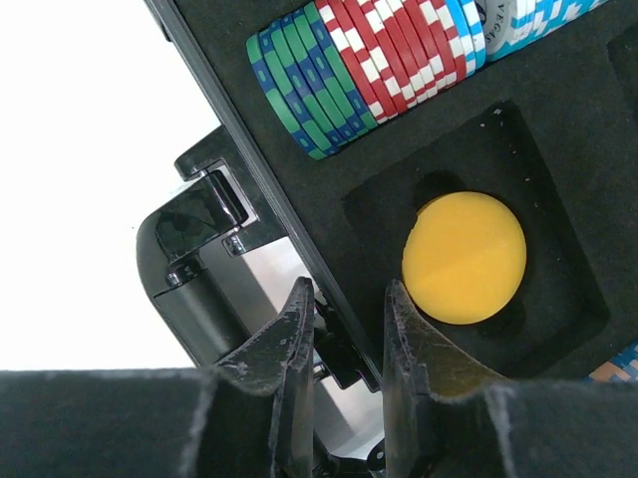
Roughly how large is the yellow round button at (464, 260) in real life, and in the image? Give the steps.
Real size ≈ 4.6 cm
Opposite edges: (442, 320), (488, 196)
Size in pixels = √((488 - 442)² + (320 - 196)²) = 132 px
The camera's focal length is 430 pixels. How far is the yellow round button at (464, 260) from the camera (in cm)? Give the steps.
Distance = focal length · real size / size in pixels = 430 · 4.6 / 132 = 15.0 cm
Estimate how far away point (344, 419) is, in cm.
18.3
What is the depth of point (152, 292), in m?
0.148
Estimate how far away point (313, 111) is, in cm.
11.1
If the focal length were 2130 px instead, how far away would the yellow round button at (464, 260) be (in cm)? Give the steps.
Distance = focal length · real size / size in pixels = 2130 · 4.6 / 132 = 74.2 cm
